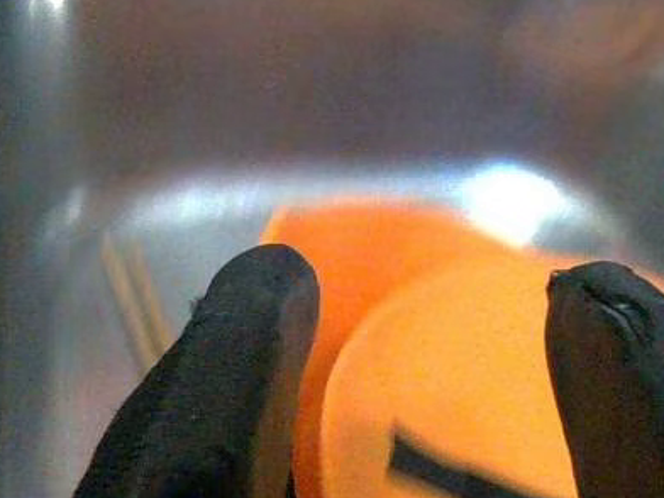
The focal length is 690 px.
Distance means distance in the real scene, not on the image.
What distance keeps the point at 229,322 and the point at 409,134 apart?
28.1cm

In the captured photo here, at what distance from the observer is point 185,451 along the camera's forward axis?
63mm

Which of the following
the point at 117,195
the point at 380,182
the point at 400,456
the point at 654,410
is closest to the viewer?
the point at 654,410

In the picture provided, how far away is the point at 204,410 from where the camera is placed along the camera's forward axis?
6.7cm

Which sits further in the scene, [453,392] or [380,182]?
[380,182]

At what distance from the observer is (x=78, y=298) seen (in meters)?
0.273

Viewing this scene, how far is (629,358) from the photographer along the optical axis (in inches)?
2.90

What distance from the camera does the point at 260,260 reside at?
0.096 meters

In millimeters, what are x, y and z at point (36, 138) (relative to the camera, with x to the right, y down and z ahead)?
(-105, -39, 248)

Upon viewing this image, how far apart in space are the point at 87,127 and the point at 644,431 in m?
0.243

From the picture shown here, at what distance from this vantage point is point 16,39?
22.9 cm

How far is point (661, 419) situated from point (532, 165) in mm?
317

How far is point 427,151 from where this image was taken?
0.354m

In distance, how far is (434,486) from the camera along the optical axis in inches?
8.35

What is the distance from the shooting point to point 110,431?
66 mm

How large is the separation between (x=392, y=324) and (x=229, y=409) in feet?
0.598

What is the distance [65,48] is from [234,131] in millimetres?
84

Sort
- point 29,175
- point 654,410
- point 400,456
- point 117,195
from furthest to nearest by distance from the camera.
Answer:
1. point 117,195
2. point 29,175
3. point 400,456
4. point 654,410

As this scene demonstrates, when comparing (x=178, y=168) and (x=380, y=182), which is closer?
(x=178, y=168)

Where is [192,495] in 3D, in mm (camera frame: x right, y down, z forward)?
(-12, 22, 62)

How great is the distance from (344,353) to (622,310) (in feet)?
0.489

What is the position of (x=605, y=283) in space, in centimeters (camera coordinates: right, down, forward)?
(3.6, 0.5, 8.7)
